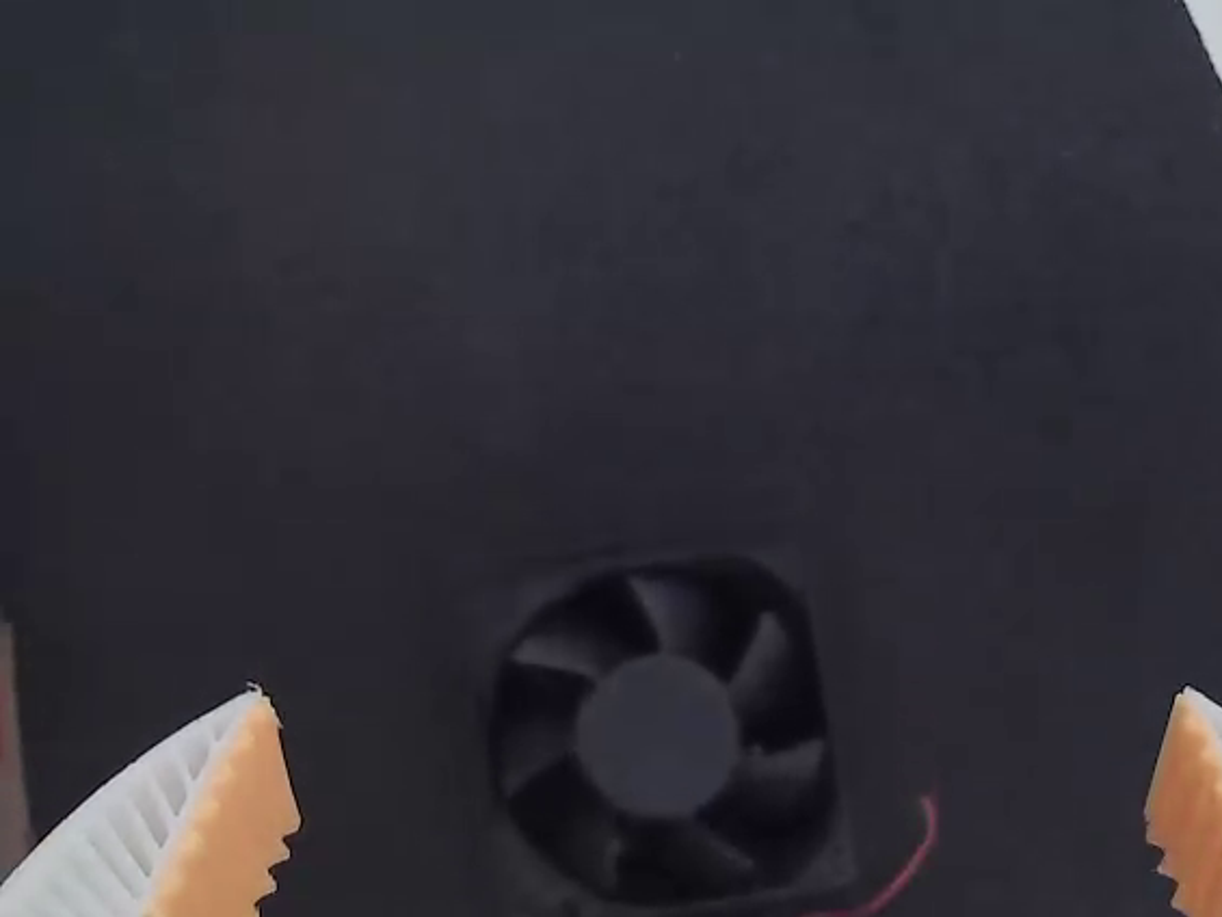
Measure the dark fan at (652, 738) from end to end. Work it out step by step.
Physical span ~ 8.9 cm
Edges: (493, 758), (823, 717)
Span in pixels = sqrt((823 - 493)**2 + (758 - 717)**2) = 333 px
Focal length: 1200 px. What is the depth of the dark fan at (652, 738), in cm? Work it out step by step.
Depth = focal length * physical span / span in pixels = 1200 * 8.9 / 333 = 32.1 cm
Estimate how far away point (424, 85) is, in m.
0.385
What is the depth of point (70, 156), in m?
0.401
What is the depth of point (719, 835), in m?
0.304
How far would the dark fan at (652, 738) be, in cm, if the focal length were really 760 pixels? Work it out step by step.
Depth = focal length * physical span / span in pixels = 760 * 8.9 / 333 = 20.3 cm
